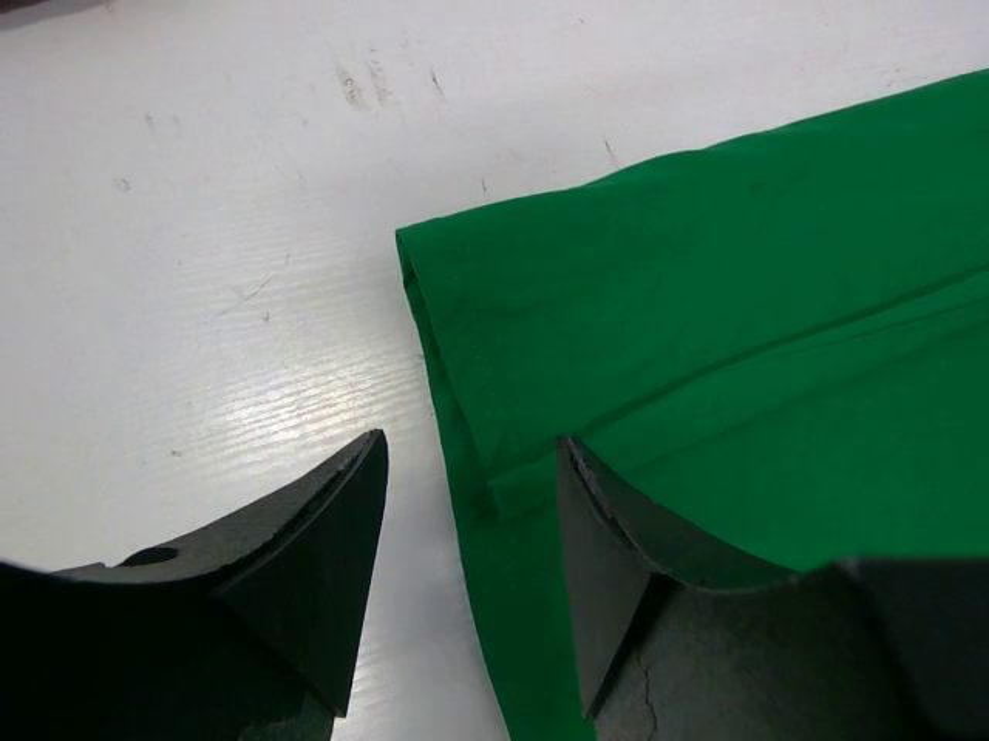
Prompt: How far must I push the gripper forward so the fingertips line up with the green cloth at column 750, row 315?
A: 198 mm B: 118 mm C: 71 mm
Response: B

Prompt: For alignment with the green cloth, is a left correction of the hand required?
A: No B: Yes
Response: A

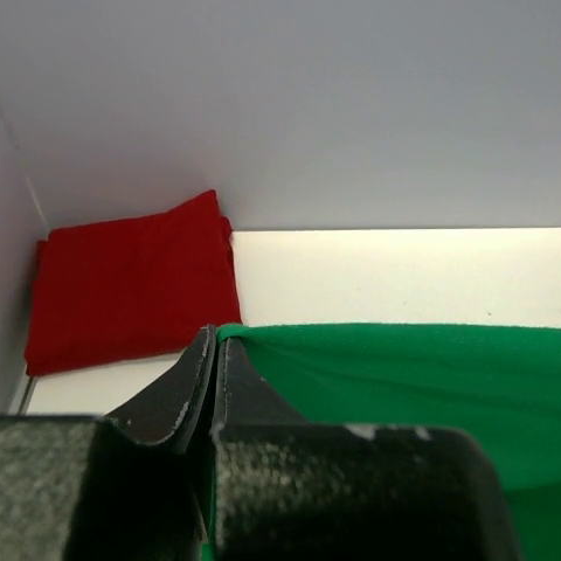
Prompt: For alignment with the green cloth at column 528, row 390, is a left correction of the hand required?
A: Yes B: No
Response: B

